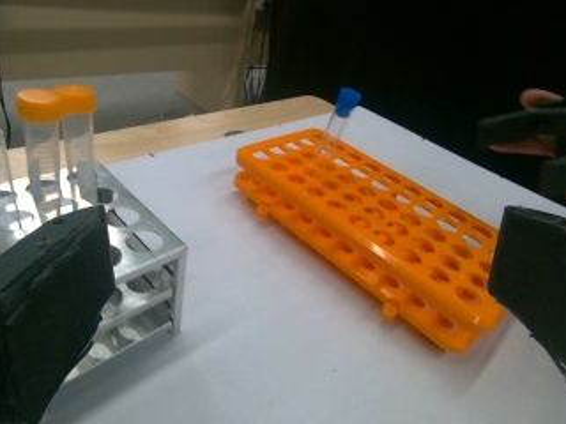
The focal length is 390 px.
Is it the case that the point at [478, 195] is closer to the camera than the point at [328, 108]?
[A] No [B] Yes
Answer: B
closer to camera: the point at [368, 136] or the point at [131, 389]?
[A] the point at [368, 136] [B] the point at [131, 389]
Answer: B
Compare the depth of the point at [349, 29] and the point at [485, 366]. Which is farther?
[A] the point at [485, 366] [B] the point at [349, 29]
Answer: B
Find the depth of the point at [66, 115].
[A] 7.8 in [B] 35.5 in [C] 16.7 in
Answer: A
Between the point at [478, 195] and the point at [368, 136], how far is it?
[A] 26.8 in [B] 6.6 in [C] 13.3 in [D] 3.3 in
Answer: B
